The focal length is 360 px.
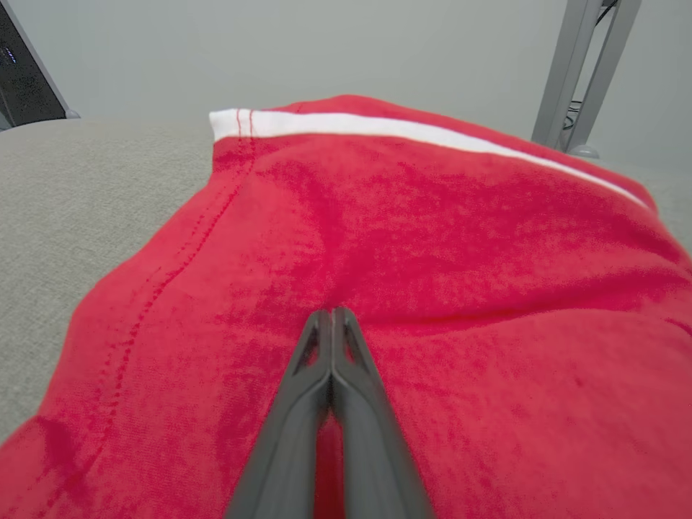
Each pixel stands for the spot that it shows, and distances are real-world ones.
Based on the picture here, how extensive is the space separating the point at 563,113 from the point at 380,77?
0.261 m

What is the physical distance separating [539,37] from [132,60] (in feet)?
2.431

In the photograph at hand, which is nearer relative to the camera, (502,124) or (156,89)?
(502,124)

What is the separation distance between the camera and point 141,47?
2.291 feet

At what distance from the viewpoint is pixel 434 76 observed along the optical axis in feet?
1.698

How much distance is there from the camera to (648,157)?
47.1cm

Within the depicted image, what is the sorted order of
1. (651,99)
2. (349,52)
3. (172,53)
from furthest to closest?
(172,53)
(349,52)
(651,99)

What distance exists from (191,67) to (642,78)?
2.301 feet

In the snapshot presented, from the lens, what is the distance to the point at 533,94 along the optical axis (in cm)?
47.8

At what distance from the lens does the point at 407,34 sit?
49.8 centimetres

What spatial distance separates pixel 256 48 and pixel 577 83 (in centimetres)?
47.3

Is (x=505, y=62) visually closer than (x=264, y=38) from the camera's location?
Yes

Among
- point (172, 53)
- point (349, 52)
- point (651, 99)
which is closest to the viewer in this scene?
point (651, 99)

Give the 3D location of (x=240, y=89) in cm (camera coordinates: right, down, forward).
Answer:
(-19.6, -31.3, 66.7)

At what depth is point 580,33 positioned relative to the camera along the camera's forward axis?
0.356 meters

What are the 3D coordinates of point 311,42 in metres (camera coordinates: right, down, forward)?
(-0.054, -0.330, 0.559)

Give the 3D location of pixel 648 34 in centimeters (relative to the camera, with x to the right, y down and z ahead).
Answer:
(33.0, -24.6, 40.5)

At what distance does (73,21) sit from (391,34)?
690 mm

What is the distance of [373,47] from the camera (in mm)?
527

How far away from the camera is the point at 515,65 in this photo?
18.43 inches

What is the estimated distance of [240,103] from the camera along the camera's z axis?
685 mm

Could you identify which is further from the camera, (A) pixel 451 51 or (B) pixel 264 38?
(B) pixel 264 38

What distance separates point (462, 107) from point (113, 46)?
0.712m
